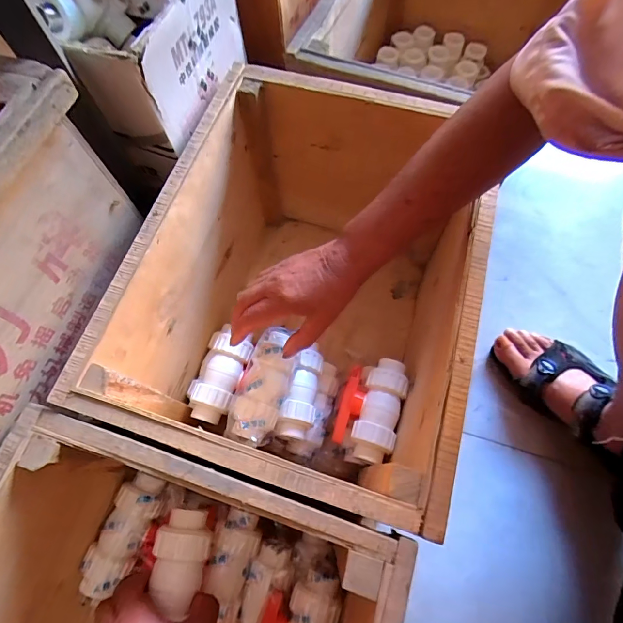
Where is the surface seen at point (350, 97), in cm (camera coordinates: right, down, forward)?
(4.4, -24.0, 43.4)

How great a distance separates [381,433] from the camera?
435 mm

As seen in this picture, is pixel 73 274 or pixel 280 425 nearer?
pixel 73 274

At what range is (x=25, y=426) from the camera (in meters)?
0.302

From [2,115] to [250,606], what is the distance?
0.493 meters

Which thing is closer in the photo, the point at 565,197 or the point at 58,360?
the point at 58,360

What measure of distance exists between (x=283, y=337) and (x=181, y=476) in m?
0.201

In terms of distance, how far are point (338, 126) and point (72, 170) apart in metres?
0.291

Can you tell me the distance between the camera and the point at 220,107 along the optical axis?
0.431 meters

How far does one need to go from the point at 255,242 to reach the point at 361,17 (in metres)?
0.421

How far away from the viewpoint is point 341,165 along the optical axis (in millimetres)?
516

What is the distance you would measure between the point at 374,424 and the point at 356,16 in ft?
2.069

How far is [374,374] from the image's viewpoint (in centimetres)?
47.2

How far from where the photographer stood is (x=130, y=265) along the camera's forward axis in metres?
0.349

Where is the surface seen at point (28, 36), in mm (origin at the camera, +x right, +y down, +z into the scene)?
(-208, -202, 285)

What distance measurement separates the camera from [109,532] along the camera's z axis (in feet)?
1.333

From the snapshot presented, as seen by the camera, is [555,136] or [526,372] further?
[526,372]

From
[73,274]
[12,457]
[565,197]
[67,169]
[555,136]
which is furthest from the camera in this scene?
[565,197]

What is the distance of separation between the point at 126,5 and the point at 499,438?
0.765m

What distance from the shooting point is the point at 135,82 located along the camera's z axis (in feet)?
1.120

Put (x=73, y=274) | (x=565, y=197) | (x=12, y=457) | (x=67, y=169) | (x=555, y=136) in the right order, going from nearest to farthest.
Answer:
(x=555, y=136), (x=12, y=457), (x=67, y=169), (x=73, y=274), (x=565, y=197)

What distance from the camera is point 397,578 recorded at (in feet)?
0.822

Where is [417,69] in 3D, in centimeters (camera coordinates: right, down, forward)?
(19.5, -44.4, 70.8)
